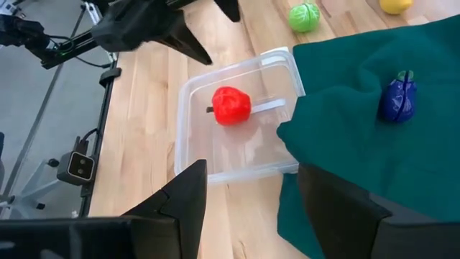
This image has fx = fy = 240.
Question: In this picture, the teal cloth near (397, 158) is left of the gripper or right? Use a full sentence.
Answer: In this image, the teal cloth near (397, 158) sits on the gripper's right.

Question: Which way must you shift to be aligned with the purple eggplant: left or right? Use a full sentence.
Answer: To center on the purple eggplant, the arm must translate right.

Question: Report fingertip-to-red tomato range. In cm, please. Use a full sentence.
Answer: The gap between the jaw tips and the red tomato is about 22.5 centimetres.

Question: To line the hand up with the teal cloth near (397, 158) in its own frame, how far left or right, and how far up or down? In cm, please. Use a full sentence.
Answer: The in-plane displacement from the gripper axis to the teal cloth near (397, 158) amounts to 18.2 centimetres right and 6.6 centimetres down.

